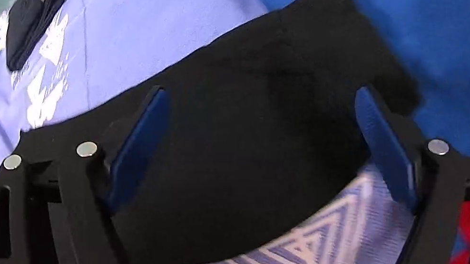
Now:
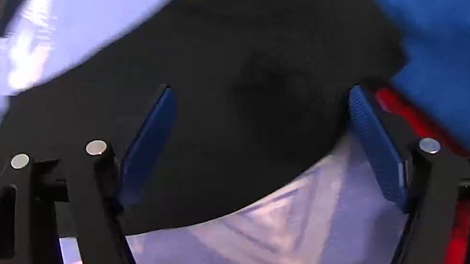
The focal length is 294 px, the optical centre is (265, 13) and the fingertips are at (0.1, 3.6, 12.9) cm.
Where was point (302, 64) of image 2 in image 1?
[324, 109]
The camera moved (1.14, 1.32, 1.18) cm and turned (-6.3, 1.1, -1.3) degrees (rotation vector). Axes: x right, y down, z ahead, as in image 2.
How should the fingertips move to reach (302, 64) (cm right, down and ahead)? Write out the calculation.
Match in image 1: (324, 109)
Lens distortion: too large to triangulate
Estimated depth: about 14.1 cm
Right of the camera = (x - centre x) * depth / focal length = (302 - 265) * 14.1 / 294 = 1.8 cm
Down from the camera = (y - centre y) * depth / focal length = (64 - 13) * 14.1 / 294 = 2.4 cm
Offset = (right, down, depth) - fingertips = (1.8, 2.4, 14.1) - (0.1, 3.6, 12.9) = (1.7, -1.2, 1.2) cm
Would the fingertips close on that exact spot? maybe
